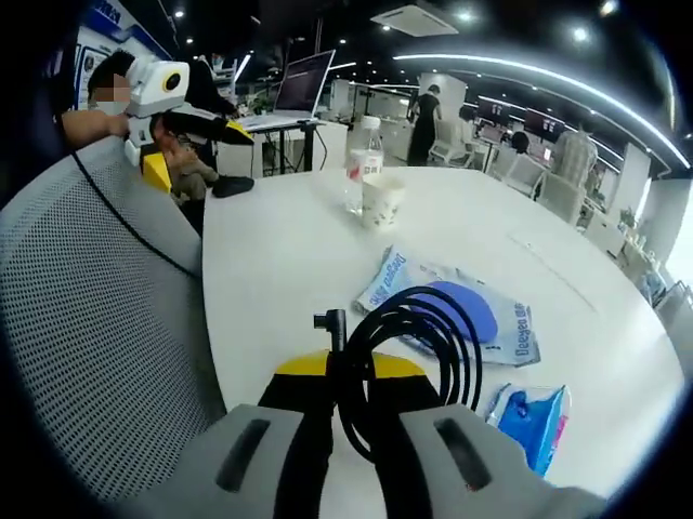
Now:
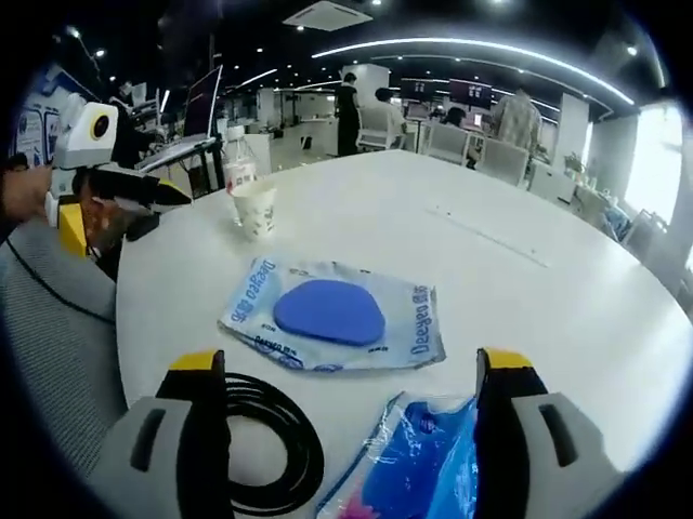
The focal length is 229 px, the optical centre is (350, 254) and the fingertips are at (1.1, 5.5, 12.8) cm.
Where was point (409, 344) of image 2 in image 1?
[514, 347]
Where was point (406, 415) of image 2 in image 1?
[510, 402]
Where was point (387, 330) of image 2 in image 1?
[499, 333]
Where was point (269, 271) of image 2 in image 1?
[401, 264]
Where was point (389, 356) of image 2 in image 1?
[501, 354]
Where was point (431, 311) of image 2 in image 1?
[529, 325]
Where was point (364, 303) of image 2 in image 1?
[482, 308]
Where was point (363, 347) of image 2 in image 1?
[482, 344]
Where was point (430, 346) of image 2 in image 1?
[529, 351]
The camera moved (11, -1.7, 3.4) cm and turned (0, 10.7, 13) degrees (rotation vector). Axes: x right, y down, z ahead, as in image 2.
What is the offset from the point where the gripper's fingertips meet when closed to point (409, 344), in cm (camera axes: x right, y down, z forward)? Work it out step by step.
In image 1: (514, 347)
Lens distortion: too large to triangulate
Depth ≈ 19.0 cm
Right of the camera ≈ 5.3 cm
Down from the camera ≈ 8.0 cm
From the fingertips = (right, down, depth) − fingertips = (5.3, 8.0, 19.0) − (1.1, 5.5, 12.8) = (4.2, 2.5, 6.2) cm
Would the fingertips close on that exact spot? no
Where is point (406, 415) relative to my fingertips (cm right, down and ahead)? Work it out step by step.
In image 1: (510, 402)
Lens distortion: too large to triangulate
Depth ≈ 14.1 cm
Right of the camera ≈ 4.4 cm
Down from the camera ≈ 12.5 cm
From the fingertips = (right, down, depth) − fingertips = (4.4, 12.5, 14.1) − (1.1, 5.5, 12.8) = (3.3, 7.0, 1.3) cm
Would the fingertips close on that exact spot? no
